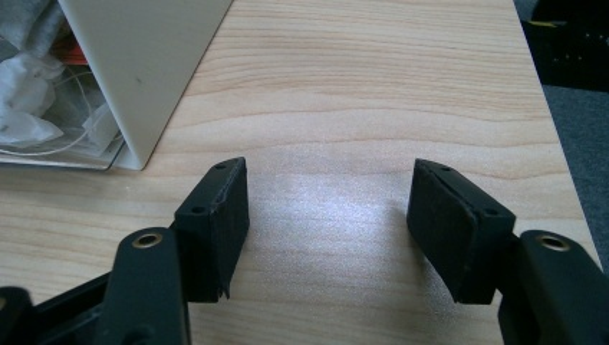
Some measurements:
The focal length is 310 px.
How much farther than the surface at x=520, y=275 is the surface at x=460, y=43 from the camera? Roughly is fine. About 93 millimetres
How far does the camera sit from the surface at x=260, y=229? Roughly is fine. About 106 millimetres
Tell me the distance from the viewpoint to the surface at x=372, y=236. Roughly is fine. About 105 millimetres
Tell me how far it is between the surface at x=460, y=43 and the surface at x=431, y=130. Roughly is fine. About 59 millimetres
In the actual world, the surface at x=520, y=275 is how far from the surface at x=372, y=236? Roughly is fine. About 49 millimetres
